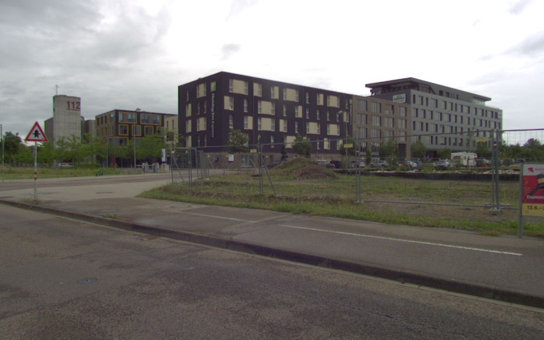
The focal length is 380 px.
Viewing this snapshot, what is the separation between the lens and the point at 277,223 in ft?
30.3

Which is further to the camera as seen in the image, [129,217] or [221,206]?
[221,206]

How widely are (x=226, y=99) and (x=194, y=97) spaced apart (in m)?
9.26

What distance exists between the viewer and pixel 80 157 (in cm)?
5086

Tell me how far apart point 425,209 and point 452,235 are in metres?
4.10

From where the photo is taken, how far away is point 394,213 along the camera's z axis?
34.9 ft

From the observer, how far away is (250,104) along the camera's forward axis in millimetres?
68594

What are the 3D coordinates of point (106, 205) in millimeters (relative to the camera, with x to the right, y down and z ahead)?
(-6029, 1248, 13659)

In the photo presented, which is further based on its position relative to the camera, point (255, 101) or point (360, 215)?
point (255, 101)

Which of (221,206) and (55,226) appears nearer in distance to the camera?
(55,226)

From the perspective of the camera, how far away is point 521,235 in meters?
7.33

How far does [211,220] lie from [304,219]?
92.9 inches

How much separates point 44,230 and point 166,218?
304 cm

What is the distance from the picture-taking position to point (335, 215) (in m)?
9.92

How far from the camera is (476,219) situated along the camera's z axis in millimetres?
9373

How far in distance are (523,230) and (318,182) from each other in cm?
2147

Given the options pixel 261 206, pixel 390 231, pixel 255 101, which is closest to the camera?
pixel 390 231

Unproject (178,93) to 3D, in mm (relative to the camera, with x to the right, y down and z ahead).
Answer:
(-18893, -14917, 75904)

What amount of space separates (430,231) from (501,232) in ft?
3.85

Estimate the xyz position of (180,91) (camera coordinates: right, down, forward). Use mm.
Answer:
(-18213, -15170, 75105)

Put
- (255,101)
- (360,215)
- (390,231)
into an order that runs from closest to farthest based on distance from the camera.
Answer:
(390,231)
(360,215)
(255,101)

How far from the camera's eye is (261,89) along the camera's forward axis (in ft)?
231

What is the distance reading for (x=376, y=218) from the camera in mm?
9379
